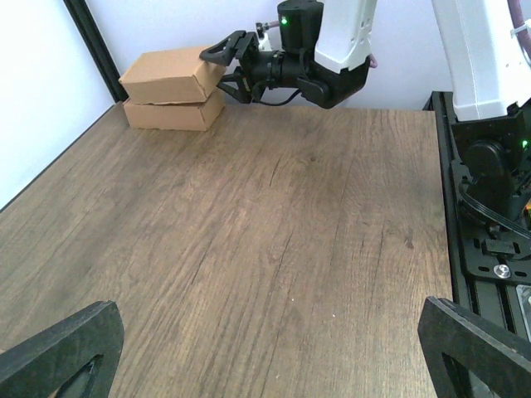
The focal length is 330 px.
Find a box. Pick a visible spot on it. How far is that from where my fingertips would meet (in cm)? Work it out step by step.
Where the fingertips would meet: at (270, 320), depth ~ 9.5 cm
Box: at (172, 76), depth ~ 56.5 cm
Ahead = object depth - fingertip depth = 56.5 - 9.5 = 47.0 cm
Right of the fingertips ~ -17.0 cm
Down from the fingertips ~ -25.4 cm
Distance = sqrt(ahead**2 + right**2 + down**2) = sqrt(47.0**2 + (-17.0)**2 + (-25.4)**2) = 56.1 cm
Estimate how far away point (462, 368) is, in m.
0.079
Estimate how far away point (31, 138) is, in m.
0.632
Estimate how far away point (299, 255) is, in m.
0.415
